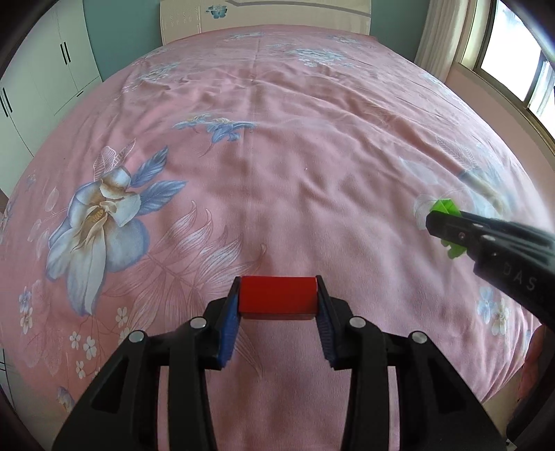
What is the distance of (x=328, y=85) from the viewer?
1.206 ft

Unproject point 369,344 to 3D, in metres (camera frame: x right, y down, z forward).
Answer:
(0.032, 0.041, 0.064)

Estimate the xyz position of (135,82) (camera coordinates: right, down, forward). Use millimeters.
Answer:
(-540, -553, 503)

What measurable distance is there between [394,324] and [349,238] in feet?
0.293

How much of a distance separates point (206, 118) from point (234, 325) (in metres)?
0.312

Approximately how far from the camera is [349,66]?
479mm

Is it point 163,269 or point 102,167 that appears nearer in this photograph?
point 163,269

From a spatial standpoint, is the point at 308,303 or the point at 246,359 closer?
the point at 308,303

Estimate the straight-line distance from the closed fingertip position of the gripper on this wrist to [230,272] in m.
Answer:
0.057

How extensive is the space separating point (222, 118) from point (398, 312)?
33.3 centimetres

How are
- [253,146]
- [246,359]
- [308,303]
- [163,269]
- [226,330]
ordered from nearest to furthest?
[226,330]
[308,303]
[246,359]
[163,269]
[253,146]

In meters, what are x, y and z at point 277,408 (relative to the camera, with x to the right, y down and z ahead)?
(-0.002, 0.127, 0.112)

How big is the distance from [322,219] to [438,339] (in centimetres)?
16.4

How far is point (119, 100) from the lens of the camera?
401 millimetres

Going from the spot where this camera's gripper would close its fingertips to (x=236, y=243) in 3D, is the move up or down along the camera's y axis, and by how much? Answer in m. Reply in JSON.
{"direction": "up", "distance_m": 0.024}

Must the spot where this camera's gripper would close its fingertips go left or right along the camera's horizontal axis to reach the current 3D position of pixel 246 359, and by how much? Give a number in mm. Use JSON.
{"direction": "left", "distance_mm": 24}

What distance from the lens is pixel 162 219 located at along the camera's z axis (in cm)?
19.3

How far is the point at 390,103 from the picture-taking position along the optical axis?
34.6 cm

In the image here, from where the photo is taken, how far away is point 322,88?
0.360 m

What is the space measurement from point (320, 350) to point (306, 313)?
0.215ft

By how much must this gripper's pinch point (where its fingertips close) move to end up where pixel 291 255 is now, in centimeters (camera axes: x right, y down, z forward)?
(1.0, -1.4, 5.0)

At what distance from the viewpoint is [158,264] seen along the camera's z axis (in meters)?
0.166

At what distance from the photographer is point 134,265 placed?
163 millimetres

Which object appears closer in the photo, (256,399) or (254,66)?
(256,399)

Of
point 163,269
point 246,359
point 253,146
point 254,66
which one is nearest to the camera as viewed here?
point 246,359

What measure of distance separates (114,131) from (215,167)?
0.294 m

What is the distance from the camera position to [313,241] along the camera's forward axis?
18.8 cm
